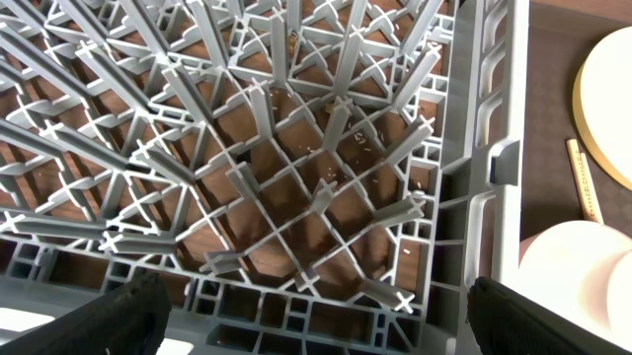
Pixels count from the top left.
- depth reading for pixel column 301, row 289: 24 cm
- range to pixel column 499, row 19: 25 cm
- depth at pixel column 334, row 206: 27 cm
- pixel column 440, row 169 distance to camera: 27 cm
- pixel column 262, row 46 distance to camera: 28 cm
- camera range to pixel column 485, row 68: 24 cm
